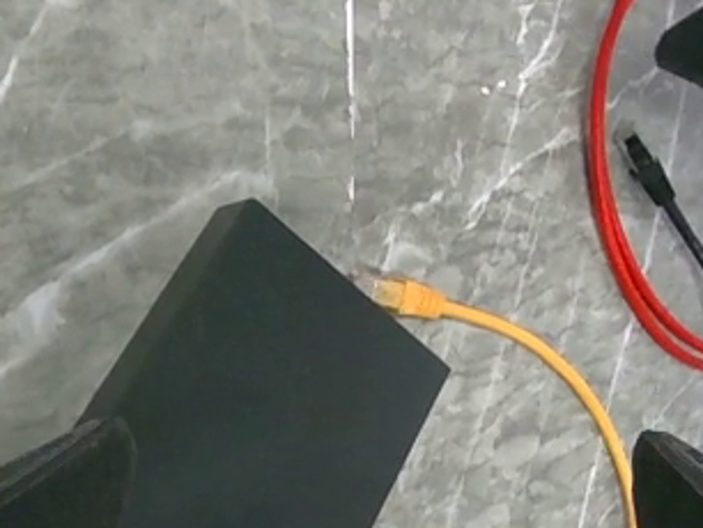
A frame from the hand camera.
Question: closest to cam between the surface at (637,370) and the surface at (113,17)?
Answer: The surface at (113,17).

Question: closest to cam between the surface at (446,106) and the surface at (628,92)?
Answer: The surface at (446,106).

Question: closest to cam between the surface at (591,469) and the surface at (47,161)?
Answer: The surface at (47,161).

